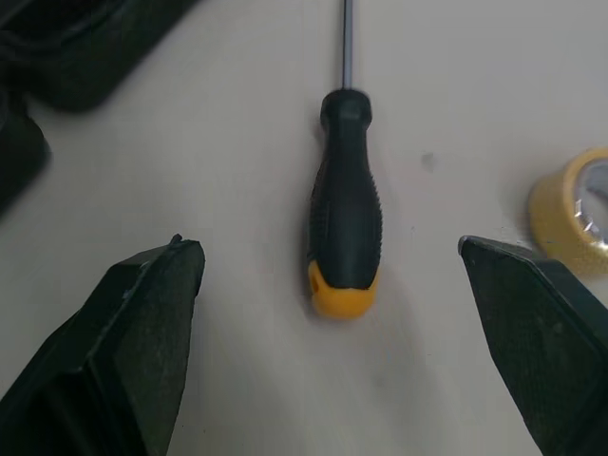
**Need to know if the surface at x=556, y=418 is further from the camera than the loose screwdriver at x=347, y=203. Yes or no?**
no

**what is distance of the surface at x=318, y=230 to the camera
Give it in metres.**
Depth: 0.109 m.

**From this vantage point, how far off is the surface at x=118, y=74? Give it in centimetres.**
Approximately 12.8 cm.

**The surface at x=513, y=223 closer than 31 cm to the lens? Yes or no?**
yes

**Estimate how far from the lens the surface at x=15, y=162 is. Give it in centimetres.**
The depth is 11.2 cm.

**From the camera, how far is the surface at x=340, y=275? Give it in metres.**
Somewhere near 0.102 m.

